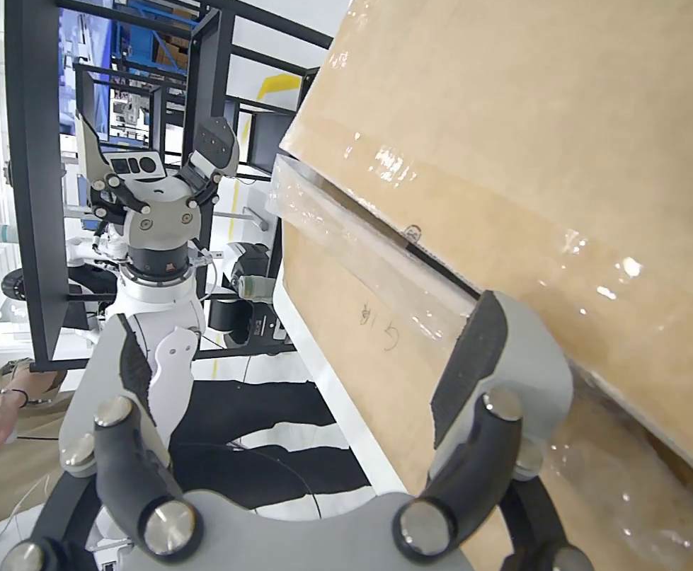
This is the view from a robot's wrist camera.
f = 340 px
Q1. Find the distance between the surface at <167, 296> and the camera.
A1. Around 33.7 centimetres.

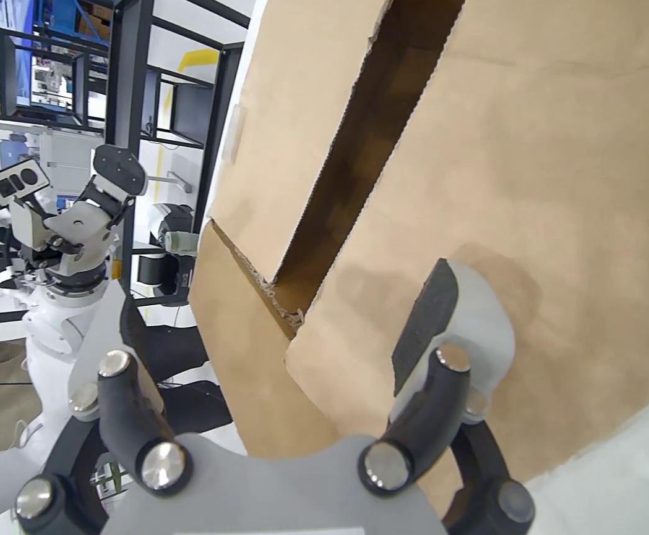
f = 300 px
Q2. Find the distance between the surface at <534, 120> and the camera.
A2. Around 11.0 centimetres.

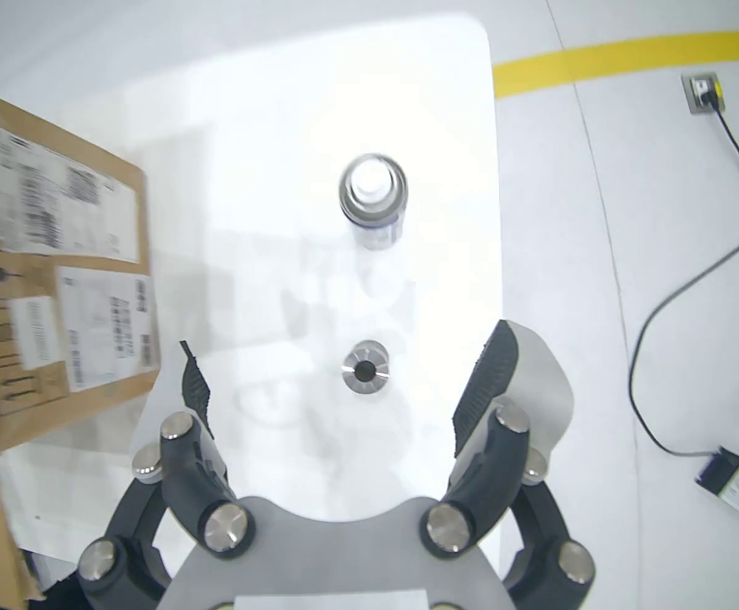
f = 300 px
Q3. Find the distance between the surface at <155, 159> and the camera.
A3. Around 29.1 centimetres.

